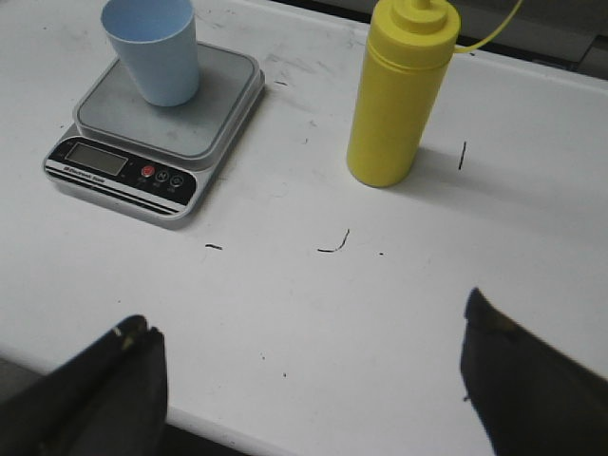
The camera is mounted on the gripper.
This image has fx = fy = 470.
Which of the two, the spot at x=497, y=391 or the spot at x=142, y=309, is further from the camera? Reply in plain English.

Comparing the spot at x=497, y=391 with the spot at x=142, y=309, the object at greater depth is the spot at x=142, y=309.

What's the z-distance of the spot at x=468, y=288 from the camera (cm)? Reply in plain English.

The spot at x=468, y=288 sits 40.3 cm from the camera.

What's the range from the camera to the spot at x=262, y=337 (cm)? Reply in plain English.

Along the camera's viewing axis, the spot at x=262, y=337 is 37.4 cm out.

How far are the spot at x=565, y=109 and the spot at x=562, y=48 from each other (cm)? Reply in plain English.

The distance separating the spot at x=565, y=109 and the spot at x=562, y=48 is roughly 7.9 cm.

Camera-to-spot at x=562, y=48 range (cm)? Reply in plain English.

The spot at x=562, y=48 has a depth from the camera of 53.9 cm.

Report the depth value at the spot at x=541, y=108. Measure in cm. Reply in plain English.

In this image, the depth of the spot at x=541, y=108 is roughly 51.6 cm.

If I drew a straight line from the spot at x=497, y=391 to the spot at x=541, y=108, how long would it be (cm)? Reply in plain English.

Between the spot at x=497, y=391 and the spot at x=541, y=108, the distance is 49.8 cm.

